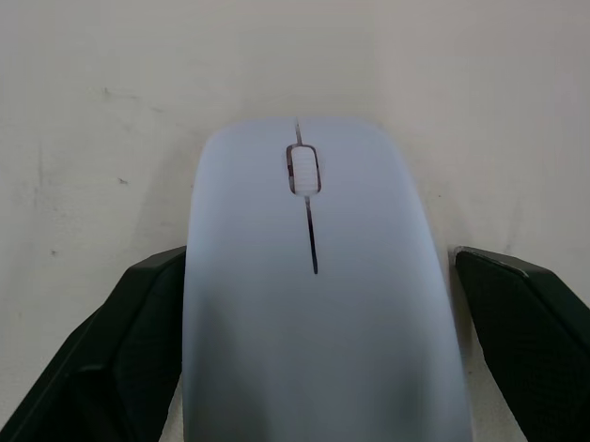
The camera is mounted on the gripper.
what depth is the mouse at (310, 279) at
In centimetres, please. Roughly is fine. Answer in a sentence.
The mouse at (310, 279) lies at roughly 8 cm from the camera.
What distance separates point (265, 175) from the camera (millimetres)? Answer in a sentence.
From the viewpoint of this photo, point (265, 175) is 93 mm away.
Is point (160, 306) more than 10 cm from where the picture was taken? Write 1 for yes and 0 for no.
0
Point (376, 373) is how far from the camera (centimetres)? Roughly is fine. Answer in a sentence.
The estimated depth of point (376, 373) from the camera is 7 cm.
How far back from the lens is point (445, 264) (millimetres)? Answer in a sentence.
From the lens, point (445, 264) is about 104 mm away.
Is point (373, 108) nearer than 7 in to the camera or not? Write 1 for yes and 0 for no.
1
